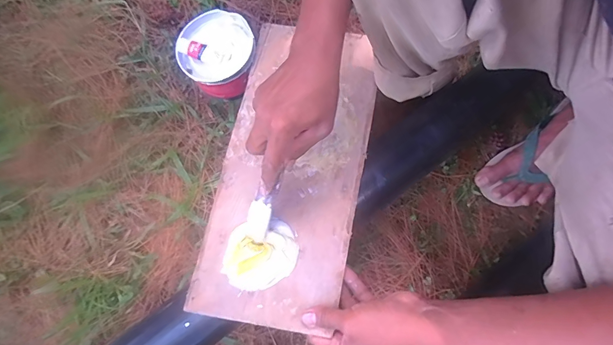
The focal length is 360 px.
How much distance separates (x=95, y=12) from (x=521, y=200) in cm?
84.3

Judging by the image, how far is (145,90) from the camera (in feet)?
2.185

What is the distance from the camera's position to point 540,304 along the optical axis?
326mm

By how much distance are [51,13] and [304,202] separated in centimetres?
62.6

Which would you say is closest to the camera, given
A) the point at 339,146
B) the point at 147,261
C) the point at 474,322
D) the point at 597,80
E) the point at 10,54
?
the point at 474,322

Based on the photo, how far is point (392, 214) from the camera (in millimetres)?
615

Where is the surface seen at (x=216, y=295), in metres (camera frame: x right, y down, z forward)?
(-0.105, 0.143, 0.428)

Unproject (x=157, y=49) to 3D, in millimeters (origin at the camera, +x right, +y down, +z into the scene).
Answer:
(-274, -227, 675)

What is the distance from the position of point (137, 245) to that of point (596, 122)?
2.242ft

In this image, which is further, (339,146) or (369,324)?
(339,146)

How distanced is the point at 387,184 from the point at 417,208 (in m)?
0.118

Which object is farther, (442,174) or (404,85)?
(442,174)

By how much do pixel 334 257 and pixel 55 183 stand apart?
500 millimetres

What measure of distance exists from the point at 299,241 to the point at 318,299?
0.073 metres

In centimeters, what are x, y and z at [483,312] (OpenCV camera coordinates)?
(16.7, 13.2, 33.9)

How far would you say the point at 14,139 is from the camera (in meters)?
0.644

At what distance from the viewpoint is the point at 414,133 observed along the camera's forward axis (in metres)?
0.549

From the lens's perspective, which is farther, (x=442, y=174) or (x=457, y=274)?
(x=442, y=174)

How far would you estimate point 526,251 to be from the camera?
1.761 ft

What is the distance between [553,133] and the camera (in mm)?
556

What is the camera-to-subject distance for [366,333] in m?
0.360

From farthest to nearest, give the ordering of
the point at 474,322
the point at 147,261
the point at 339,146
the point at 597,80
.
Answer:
1. the point at 147,261
2. the point at 339,146
3. the point at 597,80
4. the point at 474,322

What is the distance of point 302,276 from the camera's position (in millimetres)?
435
